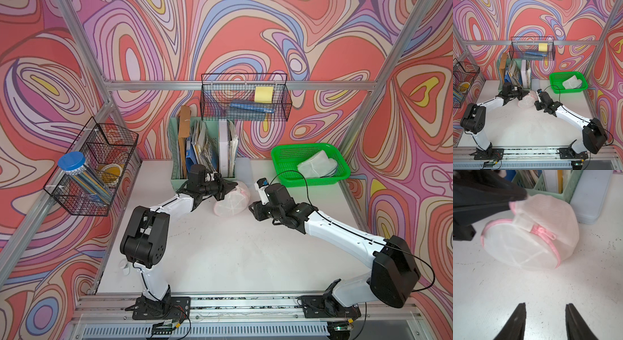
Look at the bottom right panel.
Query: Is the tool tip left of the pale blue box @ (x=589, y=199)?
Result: yes
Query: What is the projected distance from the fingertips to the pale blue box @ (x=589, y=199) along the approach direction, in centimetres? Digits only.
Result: 25.2
